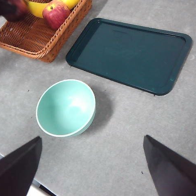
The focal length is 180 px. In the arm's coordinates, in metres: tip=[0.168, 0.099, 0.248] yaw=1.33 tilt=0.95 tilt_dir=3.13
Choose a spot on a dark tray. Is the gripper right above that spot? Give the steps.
Dark tray: at (129, 54)
Spot straight below the gripper: (132, 183)
Error right in the image: about 0.024 m
Error up in the image: about 0.272 m
Image right, in the arm's axes = (cos(yaw), sin(yaw)) = (cos(1.33), sin(1.33)) = (0.238, 0.971)
Image up, in the arm's axes = (-sin(yaw), cos(yaw)) = (-0.971, 0.238)
Move = error right * image right + error up * image up = 0.024 * (0.238, 0.971) + 0.272 * (-0.971, 0.238) = (-0.258, 0.088) m
Target = tip + move = (0.168, 0.099) + (-0.258, 0.088) = (-0.090, 0.187) m
Length of the move = sqrt((-0.258)^2 + 0.088^2) = 0.273 m
Lined up (within 0.02 m)? 0.273 >= 0.02, so no
